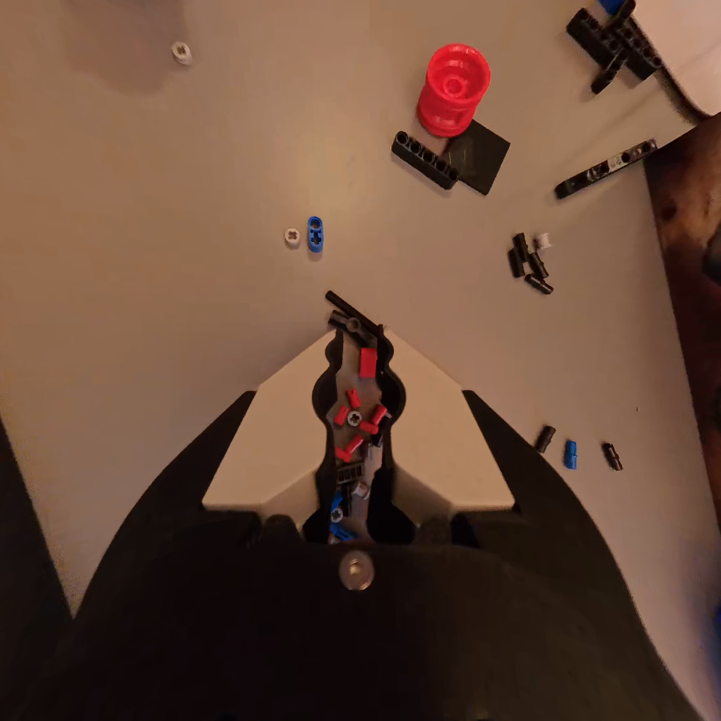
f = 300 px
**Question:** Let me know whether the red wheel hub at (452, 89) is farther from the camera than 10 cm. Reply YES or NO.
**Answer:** YES

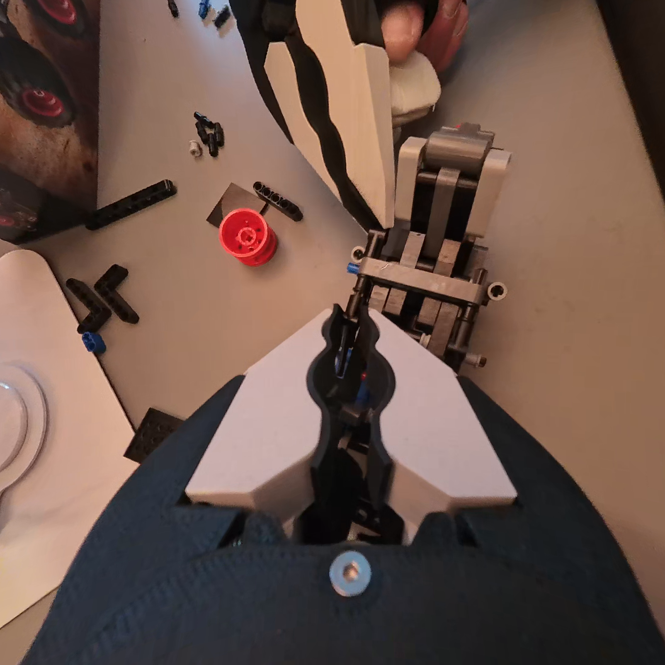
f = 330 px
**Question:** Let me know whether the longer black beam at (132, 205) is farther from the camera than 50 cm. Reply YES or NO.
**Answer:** NO

